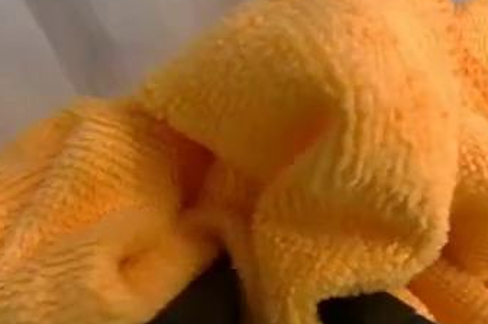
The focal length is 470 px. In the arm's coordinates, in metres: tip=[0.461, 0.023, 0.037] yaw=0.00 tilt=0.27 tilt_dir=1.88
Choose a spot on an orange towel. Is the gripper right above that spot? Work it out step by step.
Orange towel: at (342, 181)
Spot straight below the gripper: (278, 273)
Offset right in the picture ≈ 0.009 m
Offset up in the picture ≈ 0.023 m
Picture right, in the arm's axes = (cos(yaw), sin(yaw)) = (cos(0.00), sin(0.00)) = (1.000, 0.000)
Picture up, in the arm's axes = (-sin(yaw), cos(yaw)) = (0.000, 1.000)
Move = offset right · picture right + offset up · picture up = 0.009 · (1.000, 0.000) + 0.023 · (0.000, 1.000) = (0.009, 0.023) m
New position = tip + move = (0.461, 0.023) + (0.009, 0.023) = (0.470, 0.046) m
Length of the move = √(0.009² + 0.023²) = 0.025 m
Lined up (within 0.02 m)? 0.025 ≥ 0.02, so no
